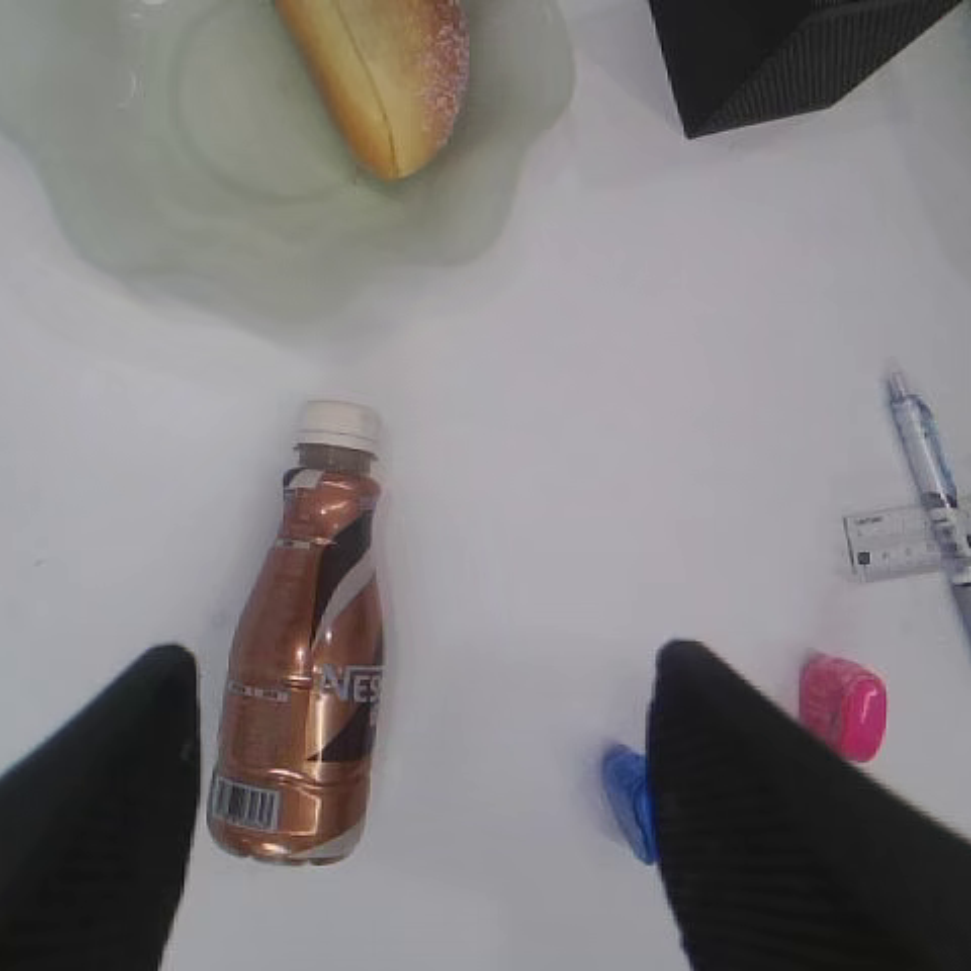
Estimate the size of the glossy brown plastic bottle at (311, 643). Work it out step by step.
True size ≈ 16.2 cm
Opposite edges: (278, 861), (349, 404)
Size in pixels = sqrt((349 - 278)^2 + (861 - 404)^2) = 462 px
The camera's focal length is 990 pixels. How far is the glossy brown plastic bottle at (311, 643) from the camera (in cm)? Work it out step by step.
Distance = focal length * true size / size in pixels = 990 * 16.2 / 462 = 34.7 cm
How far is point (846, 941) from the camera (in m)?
0.070
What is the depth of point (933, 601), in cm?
43.3
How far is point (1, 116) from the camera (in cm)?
36.0
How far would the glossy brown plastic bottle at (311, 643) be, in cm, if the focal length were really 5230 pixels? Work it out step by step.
Distance = focal length * true size / size in pixels = 5230 * 16.2 / 462 = 183.4 cm
